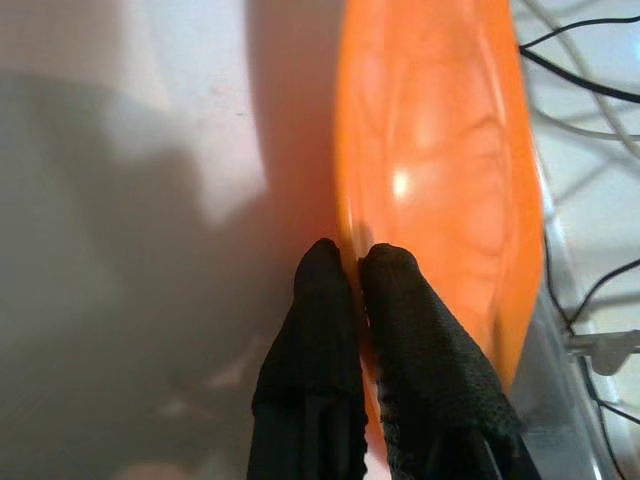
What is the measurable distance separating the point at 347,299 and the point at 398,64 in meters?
0.100

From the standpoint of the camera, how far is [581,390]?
1.799ft

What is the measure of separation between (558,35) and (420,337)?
44.4 cm

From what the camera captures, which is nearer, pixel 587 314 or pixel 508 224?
pixel 508 224

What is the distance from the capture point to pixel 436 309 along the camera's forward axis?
0.071 meters

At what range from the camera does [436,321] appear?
0.224ft

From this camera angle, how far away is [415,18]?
0.141m

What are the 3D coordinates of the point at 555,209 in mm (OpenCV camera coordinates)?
(294, -42, 500)

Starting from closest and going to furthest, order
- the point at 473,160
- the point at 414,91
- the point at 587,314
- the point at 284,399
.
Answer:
the point at 284,399
the point at 414,91
the point at 473,160
the point at 587,314

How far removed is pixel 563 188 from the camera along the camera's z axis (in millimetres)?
485

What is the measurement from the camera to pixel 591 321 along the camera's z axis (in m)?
0.544

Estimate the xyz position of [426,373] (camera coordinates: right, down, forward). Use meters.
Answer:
(0.016, 0.020, 0.061)

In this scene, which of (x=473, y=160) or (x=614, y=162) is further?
(x=614, y=162)

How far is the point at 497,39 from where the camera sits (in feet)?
0.570

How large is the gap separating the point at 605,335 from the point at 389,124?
511 mm

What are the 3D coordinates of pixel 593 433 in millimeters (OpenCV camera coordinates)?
(373, 261, 547)

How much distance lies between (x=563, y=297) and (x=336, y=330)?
571mm

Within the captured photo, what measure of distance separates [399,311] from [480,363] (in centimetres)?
1.5

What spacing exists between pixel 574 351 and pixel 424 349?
0.557 meters

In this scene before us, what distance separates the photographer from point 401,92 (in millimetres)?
142

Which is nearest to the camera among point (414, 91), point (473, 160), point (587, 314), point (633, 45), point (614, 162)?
point (414, 91)

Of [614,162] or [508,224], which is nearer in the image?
[508,224]

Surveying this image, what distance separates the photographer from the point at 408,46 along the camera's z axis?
141mm
